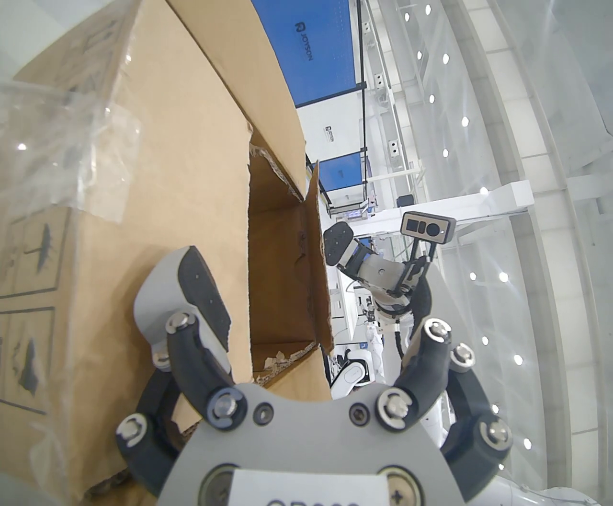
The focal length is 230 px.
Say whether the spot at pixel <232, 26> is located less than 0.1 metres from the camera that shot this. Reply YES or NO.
NO
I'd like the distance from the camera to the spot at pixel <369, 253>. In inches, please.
About 12.1 inches
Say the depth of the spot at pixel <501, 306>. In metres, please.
About 6.906 metres
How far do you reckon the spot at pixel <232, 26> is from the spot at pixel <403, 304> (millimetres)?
About 344 millimetres
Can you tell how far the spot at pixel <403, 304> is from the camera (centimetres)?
About 30.5 centimetres
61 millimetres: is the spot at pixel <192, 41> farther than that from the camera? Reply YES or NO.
YES
